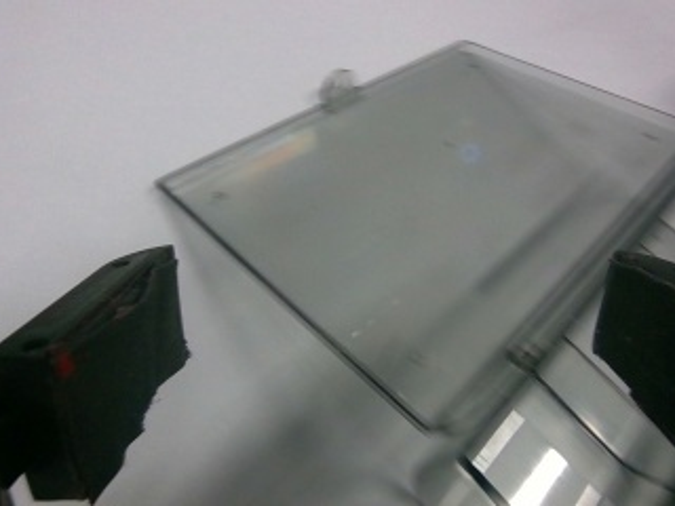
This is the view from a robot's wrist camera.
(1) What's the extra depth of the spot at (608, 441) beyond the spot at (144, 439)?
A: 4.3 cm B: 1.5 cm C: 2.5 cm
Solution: C
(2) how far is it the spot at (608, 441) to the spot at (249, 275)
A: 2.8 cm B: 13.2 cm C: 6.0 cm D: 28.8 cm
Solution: B
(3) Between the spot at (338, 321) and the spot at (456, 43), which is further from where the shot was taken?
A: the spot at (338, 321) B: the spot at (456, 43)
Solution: B
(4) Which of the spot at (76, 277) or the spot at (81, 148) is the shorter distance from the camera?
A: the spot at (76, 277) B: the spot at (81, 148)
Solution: A
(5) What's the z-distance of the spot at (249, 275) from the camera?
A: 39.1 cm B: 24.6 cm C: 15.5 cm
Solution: C
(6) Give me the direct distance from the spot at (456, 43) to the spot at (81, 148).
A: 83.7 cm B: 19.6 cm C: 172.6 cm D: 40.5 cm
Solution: B
